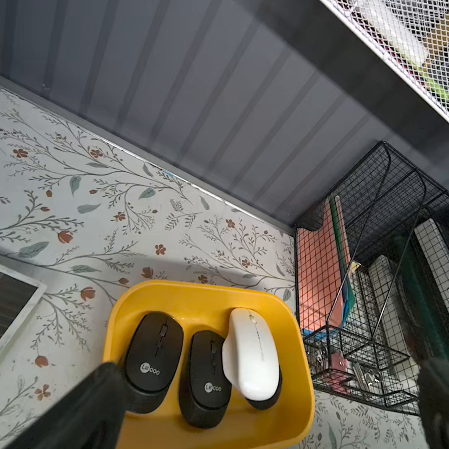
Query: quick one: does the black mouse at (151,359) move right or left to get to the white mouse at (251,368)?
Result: Right
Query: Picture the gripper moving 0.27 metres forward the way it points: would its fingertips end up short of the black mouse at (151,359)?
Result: Nope
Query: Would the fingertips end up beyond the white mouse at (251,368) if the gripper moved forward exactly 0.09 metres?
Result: Nope
